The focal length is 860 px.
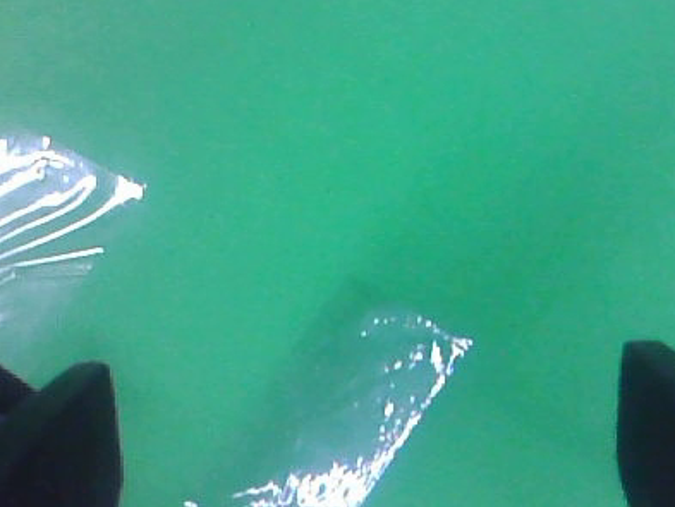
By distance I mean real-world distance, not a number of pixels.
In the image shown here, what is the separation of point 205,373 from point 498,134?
0.151 m

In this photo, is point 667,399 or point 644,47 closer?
point 667,399

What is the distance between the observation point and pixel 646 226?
35.7cm

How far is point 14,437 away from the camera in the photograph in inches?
3.79

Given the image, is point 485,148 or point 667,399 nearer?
point 667,399

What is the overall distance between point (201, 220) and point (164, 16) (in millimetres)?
81

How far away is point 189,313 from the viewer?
33.7 cm

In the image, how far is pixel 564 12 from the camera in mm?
352

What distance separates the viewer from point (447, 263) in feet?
1.140

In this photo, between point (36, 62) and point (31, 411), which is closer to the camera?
point (31, 411)

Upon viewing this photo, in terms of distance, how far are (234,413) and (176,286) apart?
5.4 centimetres

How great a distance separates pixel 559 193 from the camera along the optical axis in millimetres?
352

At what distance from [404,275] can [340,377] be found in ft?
0.155

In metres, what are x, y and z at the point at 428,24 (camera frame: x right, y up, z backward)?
(0.037, 0.093, -0.345)

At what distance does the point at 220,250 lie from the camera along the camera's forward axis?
0.338 m

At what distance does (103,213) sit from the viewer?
0.331 metres

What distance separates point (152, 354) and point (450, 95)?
157 mm

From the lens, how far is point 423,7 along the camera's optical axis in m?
0.345

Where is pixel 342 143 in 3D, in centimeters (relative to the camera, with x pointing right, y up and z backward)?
(0.2, 4.4, -34.2)

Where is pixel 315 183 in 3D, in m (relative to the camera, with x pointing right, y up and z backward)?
(-0.009, 0.028, -0.341)

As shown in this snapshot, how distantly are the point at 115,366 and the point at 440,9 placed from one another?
191 millimetres
